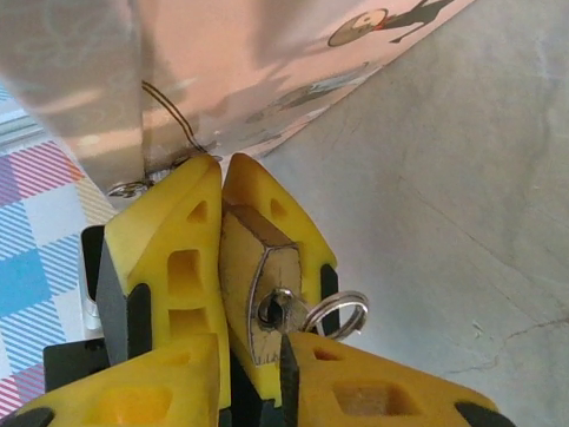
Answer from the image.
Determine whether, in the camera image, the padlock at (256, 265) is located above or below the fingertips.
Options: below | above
above

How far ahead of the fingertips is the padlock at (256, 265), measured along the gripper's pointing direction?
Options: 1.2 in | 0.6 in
0.6 in

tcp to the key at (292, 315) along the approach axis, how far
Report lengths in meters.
0.013 m

